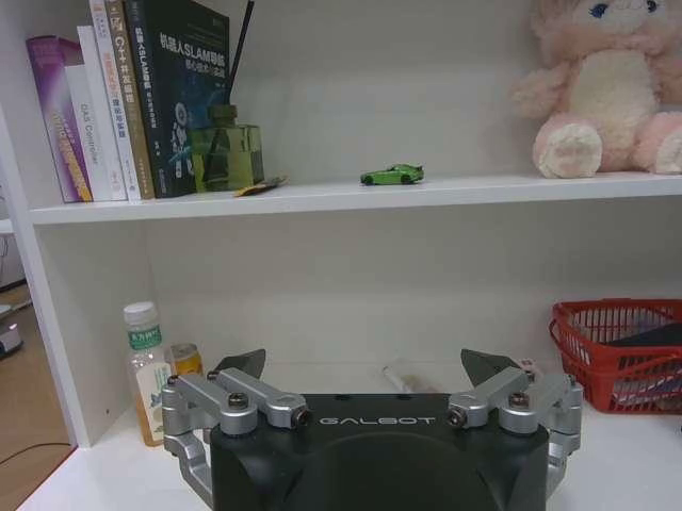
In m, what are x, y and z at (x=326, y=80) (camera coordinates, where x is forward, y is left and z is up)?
(0.663, 0.026, 0.287)

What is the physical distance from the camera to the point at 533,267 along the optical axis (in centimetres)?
71.9

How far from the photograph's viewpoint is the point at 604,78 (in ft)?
1.719

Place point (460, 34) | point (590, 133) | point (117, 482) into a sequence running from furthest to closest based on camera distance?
point (460, 34) → point (117, 482) → point (590, 133)

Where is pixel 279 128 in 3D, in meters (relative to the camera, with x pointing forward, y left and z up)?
(0.690, 0.104, 0.219)

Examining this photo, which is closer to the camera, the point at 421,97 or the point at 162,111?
the point at 162,111

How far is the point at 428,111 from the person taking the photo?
664 millimetres

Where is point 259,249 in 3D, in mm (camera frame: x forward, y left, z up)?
(749, 149, 21)

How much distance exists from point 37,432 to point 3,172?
6.150ft

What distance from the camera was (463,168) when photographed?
683mm

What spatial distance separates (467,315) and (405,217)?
21.1 centimetres

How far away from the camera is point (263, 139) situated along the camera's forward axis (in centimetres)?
69.7

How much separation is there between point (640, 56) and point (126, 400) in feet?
2.928

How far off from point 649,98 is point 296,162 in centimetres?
49.4

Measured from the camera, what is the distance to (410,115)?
668 mm

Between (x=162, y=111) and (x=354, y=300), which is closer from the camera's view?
(x=162, y=111)

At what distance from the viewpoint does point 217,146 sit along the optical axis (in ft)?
1.912

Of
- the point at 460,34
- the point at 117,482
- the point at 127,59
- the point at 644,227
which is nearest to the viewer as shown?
the point at 127,59

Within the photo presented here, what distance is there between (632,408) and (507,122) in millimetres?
460

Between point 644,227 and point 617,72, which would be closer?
point 617,72

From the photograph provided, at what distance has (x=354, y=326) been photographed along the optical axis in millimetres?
774

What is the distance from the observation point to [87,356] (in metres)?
0.600

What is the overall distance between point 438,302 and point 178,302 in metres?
0.482
